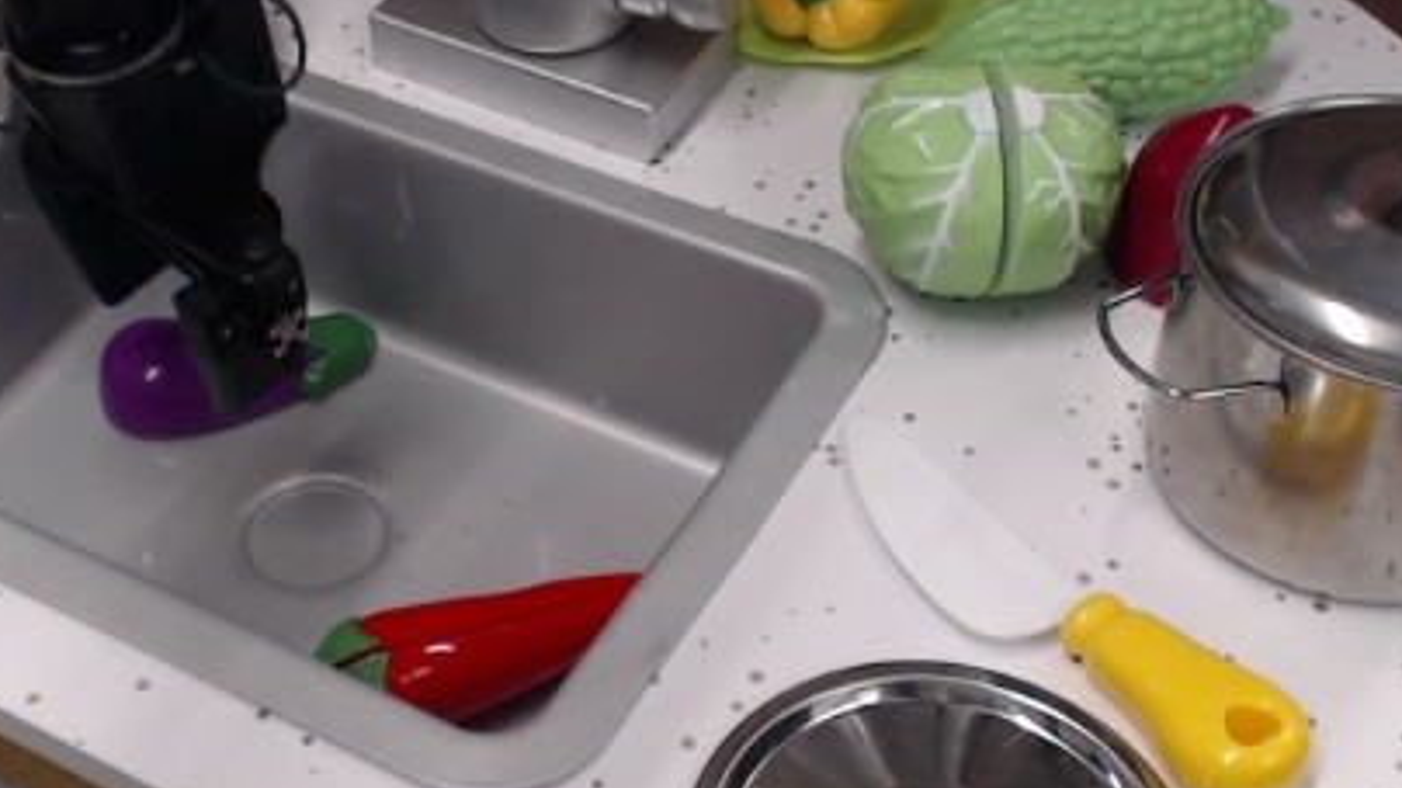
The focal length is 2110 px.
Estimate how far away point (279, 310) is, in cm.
49.2
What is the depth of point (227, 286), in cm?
49.2
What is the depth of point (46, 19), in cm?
45.3
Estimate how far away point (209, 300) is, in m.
0.491
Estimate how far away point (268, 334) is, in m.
0.494
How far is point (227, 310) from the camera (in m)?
0.491
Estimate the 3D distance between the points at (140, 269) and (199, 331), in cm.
7.1
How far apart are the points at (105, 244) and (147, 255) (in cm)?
1.6
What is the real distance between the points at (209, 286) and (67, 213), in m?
0.062
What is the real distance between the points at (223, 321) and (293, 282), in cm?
2.0
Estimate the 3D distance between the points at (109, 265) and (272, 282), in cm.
8.8
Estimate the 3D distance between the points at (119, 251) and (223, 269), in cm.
7.4
